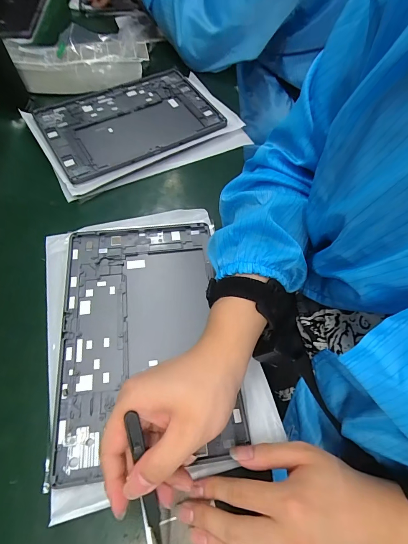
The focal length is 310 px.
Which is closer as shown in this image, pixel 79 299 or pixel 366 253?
pixel 366 253

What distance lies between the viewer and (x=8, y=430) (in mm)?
276

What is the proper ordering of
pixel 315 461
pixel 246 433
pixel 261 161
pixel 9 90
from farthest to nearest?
1. pixel 9 90
2. pixel 261 161
3. pixel 246 433
4. pixel 315 461

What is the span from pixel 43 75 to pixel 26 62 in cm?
2.7

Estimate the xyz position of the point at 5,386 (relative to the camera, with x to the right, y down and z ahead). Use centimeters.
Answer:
(-18.7, 10.8, 29.3)

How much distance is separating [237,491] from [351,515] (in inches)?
3.23

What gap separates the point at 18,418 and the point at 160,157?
35.8cm

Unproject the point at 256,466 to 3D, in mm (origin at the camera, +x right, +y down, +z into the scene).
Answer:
(42, 157, 251)

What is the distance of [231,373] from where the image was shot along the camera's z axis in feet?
0.779

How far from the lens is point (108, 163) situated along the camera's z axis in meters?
0.443

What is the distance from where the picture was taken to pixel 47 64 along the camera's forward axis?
0.508m

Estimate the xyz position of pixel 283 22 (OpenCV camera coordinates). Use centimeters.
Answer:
(14.5, -45.6, 56.8)

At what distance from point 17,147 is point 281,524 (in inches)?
21.62

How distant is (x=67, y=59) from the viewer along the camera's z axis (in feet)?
1.690

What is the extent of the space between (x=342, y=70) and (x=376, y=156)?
3.36 inches

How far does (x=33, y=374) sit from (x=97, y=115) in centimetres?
40.1

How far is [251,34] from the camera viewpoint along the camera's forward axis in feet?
1.801

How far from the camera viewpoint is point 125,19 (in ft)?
2.382

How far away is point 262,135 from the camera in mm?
764

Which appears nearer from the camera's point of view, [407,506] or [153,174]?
[407,506]

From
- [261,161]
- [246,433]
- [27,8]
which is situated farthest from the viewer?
[27,8]

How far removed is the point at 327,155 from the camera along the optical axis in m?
0.223

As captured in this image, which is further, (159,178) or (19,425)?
(159,178)
